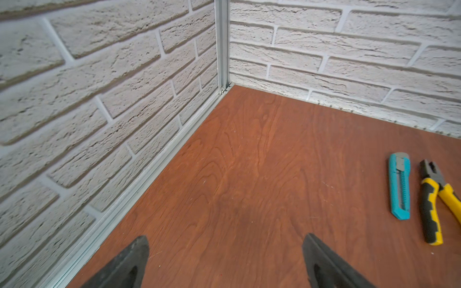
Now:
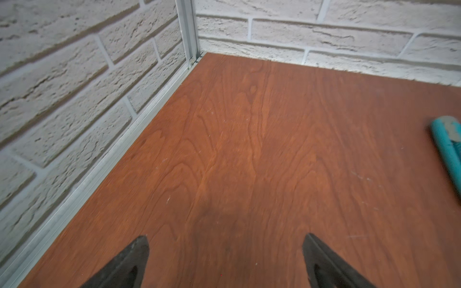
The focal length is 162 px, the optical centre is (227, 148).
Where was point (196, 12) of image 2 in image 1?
[229, 56]
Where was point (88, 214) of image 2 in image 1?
[158, 184]
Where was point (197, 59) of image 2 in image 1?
[227, 88]
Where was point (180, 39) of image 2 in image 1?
[216, 73]
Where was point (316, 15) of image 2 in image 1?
[317, 68]
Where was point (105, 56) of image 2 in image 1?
[173, 90]
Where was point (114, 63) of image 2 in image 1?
[176, 94]
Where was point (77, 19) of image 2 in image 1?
[165, 72]
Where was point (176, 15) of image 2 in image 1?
[215, 58]
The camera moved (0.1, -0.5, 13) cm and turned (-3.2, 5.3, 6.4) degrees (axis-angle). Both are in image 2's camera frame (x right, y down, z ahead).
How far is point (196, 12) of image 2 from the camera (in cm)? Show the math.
In image 1: (229, 56)
Lens distortion: small, but non-square pixels can throw off triangulation
Estimated depth ≈ 39.7 cm
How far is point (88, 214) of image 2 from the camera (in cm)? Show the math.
In image 1: (158, 184)
Lens distortion: small
With the camera's turn undone = (158, 184) rotated by (3.2, -5.3, -6.4) degrees = (145, 185)
Disparity in x = 145 - 88 = 57 px
Pixels from centre = 145 - 227 = -82 px
Depth = (focal length · move right - pixels from centre · move ahead) / disparity = (162 · 0.1 - (-82) · 13) / 57 = (16.2 - (-1066)) / 57 = 1082.2 / 57 = 19.0 cm
